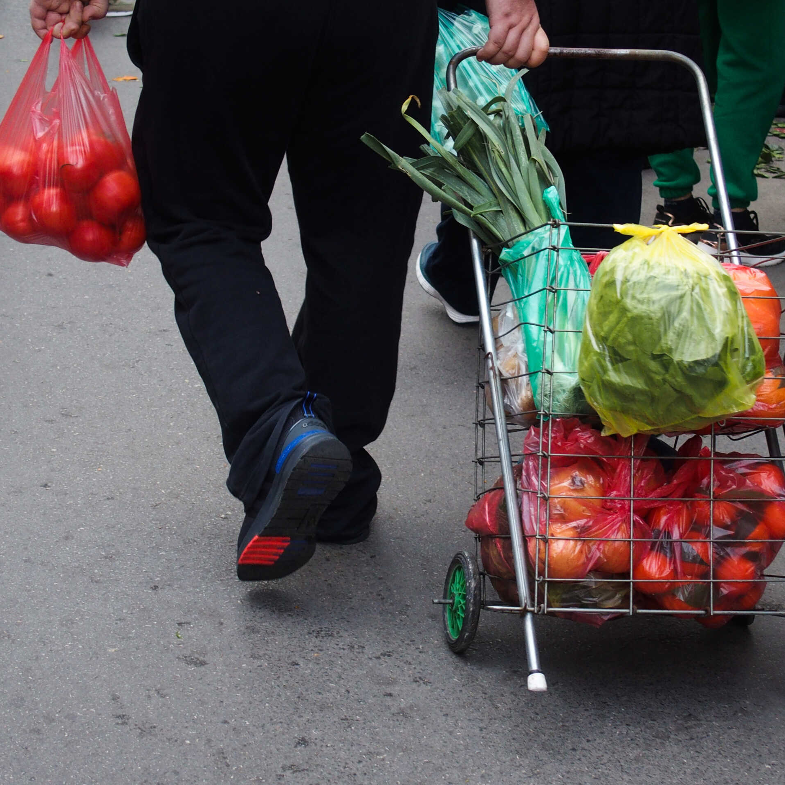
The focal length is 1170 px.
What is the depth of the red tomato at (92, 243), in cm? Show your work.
Edge pixels: (68, 240), (115, 240)
Real span: about 10.4 cm
Span in the image = 115 - 68 = 47 px
Depth = focal length * real span / span in the image = 1170 * 10.4 / 47 = 258.9 cm
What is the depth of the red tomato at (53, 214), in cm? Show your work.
Edge pixels: (52, 186), (52, 235)
Real span: about 10.7 cm
Span in the image = 235 - 186 = 49 px
Depth = focal length * real span / span in the image = 1170 * 10.7 / 49 = 255.5 cm
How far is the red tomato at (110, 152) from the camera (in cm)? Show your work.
Edge pixels: (101, 136), (102, 173)
Real span: about 8.4 cm
Span in the image = sqrt((102 - 101)^2 + (173 - 136)^2) = 37 px
Depth = focal length * real span / span in the image = 1170 * 8.4 / 37 = 265.6 cm
